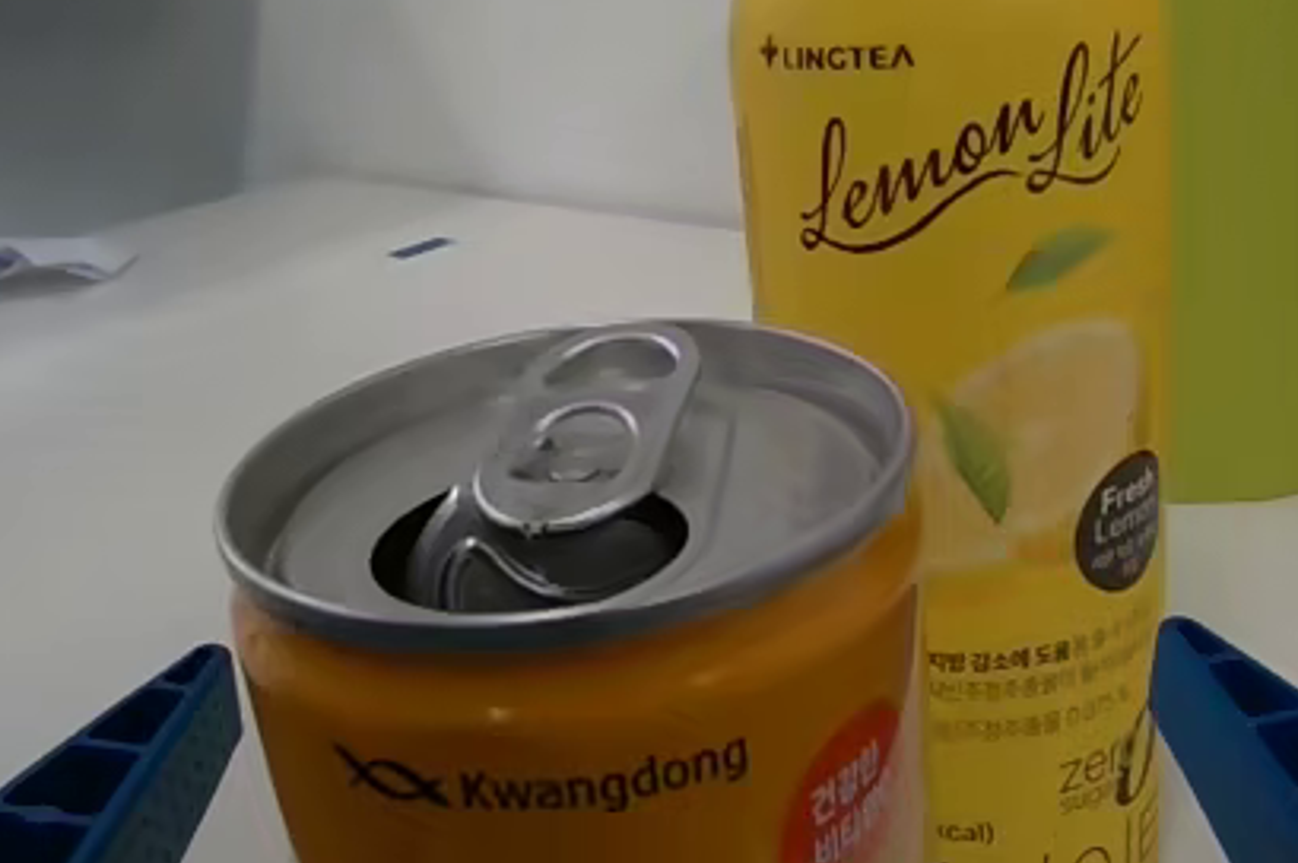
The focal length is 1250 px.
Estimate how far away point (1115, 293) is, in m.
0.167
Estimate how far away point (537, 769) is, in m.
0.072
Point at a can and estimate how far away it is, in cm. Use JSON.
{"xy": [604, 845], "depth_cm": 7.4}
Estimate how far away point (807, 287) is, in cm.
17.3
